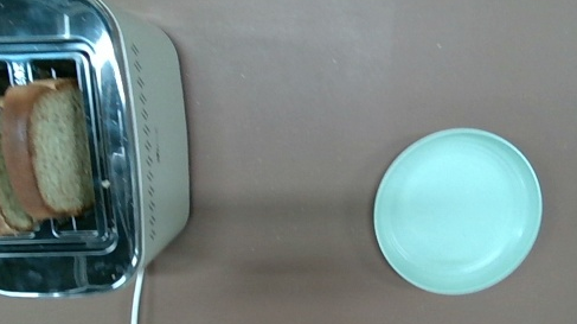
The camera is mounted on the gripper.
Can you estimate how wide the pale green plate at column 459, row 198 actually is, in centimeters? Probably around 20.0 centimeters.
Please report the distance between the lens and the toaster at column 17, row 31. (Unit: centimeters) 33.8 centimeters from the camera.
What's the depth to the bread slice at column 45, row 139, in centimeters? Maybe 33.3 centimeters.
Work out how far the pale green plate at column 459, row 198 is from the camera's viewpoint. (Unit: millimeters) Roughly 553 millimeters from the viewpoint.
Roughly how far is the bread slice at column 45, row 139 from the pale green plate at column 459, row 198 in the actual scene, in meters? About 0.432 meters.
